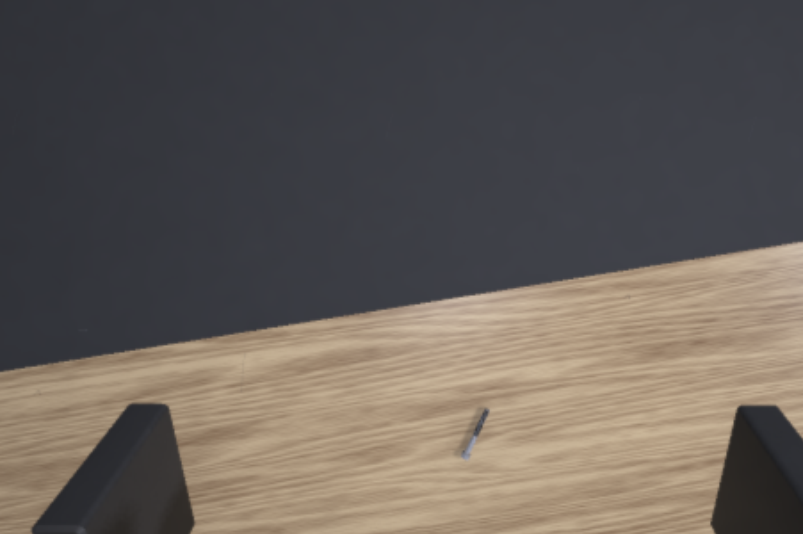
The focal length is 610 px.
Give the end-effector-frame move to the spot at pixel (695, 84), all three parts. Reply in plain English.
Seen from the gripper's frame, the fingertips reach the spot at pixel (695, 84) by moving 0.116 m to the right, 0.026 m up and 0.227 m forward.
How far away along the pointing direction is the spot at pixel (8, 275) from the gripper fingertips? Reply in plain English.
In the gripper's forward direction, the gap from the tips to the spot at pixel (8, 275) measures 0.192 m.
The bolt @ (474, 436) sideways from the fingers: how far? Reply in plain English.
Centering the tool tip on the bolt @ (474, 436) calls for a sideways translation of 0.010 m to the right.
